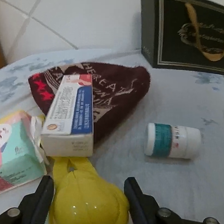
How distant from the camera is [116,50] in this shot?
0.459m

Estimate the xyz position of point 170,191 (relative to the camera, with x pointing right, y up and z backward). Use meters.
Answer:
(0.059, -0.073, -0.141)

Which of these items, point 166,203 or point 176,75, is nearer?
point 166,203

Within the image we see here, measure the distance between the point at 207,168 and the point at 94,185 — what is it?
0.139m

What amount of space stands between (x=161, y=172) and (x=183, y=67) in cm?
28.6

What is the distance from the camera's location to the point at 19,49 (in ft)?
1.713

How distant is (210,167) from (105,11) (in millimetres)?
468

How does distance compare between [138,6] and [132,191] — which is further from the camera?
[138,6]

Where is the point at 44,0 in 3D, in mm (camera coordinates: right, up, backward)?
(-191, 364, -414)

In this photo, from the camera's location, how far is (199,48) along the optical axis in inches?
12.87

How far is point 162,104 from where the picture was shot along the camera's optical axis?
0.252m

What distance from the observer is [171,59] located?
34.9 cm

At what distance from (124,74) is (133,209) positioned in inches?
8.85

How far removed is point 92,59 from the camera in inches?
16.01

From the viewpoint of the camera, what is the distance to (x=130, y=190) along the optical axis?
96 mm

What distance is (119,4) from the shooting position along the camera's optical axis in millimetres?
419

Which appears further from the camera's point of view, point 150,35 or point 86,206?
point 150,35
